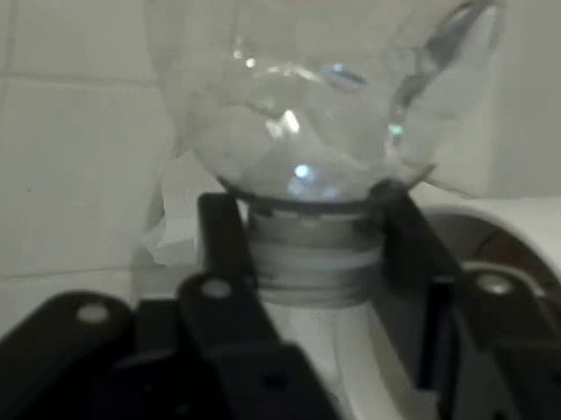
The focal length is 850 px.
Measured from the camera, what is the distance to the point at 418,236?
0.504 feet

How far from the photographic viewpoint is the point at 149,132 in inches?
18.14

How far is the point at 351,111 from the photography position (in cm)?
15.0

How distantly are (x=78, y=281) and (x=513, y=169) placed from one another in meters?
0.243

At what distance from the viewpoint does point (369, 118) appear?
0.497ft

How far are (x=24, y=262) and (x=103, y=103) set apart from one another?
9.3cm

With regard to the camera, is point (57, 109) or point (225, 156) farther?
point (57, 109)

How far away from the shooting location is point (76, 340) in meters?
0.112

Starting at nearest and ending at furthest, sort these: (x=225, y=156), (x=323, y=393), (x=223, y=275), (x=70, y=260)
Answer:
(x=323, y=393) < (x=223, y=275) < (x=225, y=156) < (x=70, y=260)

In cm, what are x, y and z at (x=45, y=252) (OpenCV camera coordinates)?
(-12.4, 2.3, 44.2)

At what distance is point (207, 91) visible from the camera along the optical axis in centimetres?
15.1

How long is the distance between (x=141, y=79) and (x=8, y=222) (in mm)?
103

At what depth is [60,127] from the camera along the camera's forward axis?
0.424 m

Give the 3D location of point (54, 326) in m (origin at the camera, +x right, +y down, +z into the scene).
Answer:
(-0.031, 0.016, 0.114)

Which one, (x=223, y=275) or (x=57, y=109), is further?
(x=57, y=109)

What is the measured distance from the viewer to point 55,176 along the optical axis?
0.430 m

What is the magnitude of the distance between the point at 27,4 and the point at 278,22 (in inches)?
11.11

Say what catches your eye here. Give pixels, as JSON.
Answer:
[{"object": "clear plastic bottle", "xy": [328, 56]}]
